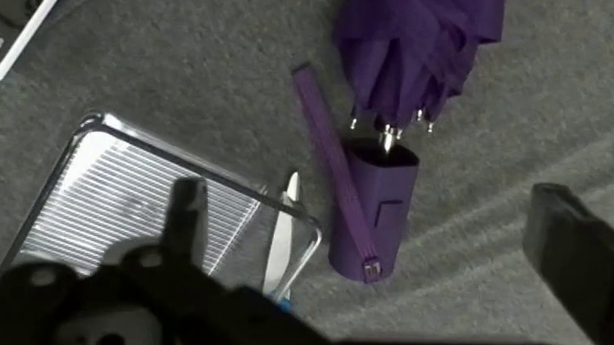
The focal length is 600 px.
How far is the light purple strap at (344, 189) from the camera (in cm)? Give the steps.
Real size: about 12.8 cm
Endpoints: (299, 67), (378, 279)
Size in pixels = sqrt((378 - 299)^2 + (279 - 67)^2) = 226 px
Distance = focal length * real size / size in pixels = 600 * 12.8 / 226 = 34.0 cm
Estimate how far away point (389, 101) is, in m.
0.286
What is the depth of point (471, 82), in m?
0.346
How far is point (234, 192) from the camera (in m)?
0.335
